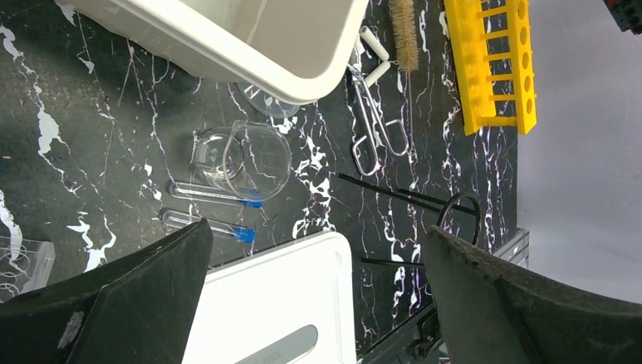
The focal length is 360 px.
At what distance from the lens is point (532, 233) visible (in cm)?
76.6

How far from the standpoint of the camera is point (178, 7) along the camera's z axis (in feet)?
0.475

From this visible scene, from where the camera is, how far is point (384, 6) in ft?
1.385

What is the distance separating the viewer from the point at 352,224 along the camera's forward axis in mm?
435

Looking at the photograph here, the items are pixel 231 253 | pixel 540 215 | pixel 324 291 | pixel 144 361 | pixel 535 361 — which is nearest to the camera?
pixel 535 361

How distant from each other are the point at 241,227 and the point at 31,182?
0.521 ft

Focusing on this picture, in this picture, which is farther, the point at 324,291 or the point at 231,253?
the point at 324,291

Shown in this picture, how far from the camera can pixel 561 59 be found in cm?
63.3

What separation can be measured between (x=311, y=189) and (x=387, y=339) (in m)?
0.270

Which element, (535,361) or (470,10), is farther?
(470,10)

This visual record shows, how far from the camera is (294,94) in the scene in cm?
18.6

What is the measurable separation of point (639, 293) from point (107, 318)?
2.855ft

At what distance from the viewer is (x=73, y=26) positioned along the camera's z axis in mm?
239

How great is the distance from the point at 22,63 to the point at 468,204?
59.2cm

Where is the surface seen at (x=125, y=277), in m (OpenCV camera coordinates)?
(-0.047, 0.023, 0.085)

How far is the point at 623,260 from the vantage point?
65.3 cm

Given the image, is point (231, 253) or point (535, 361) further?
point (231, 253)

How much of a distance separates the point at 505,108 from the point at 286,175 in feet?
1.571

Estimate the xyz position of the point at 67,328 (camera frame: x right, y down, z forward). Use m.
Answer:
(-0.047, 0.027, 0.065)

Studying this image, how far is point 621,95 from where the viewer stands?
0.587 m

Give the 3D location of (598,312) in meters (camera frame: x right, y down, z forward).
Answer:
(0.044, 0.020, 0.056)

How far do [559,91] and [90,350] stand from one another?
30.63 inches

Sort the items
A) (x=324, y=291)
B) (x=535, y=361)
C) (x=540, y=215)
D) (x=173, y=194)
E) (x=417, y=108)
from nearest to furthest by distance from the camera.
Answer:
(x=535, y=361) → (x=173, y=194) → (x=324, y=291) → (x=417, y=108) → (x=540, y=215)
